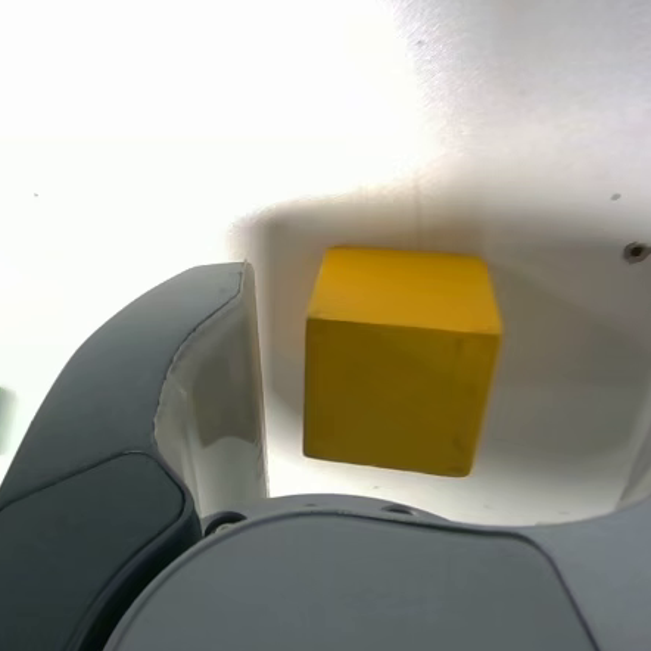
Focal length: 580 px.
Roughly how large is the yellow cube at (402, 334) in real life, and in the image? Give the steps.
True span ~ 5.4 cm
Endpoints: (386, 468), (413, 251)
Span in the image = sqrt((413 - 386)**2 + (468 - 251)**2) = 219 px
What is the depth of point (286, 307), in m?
0.169
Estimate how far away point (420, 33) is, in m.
0.126
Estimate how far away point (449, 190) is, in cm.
14.1
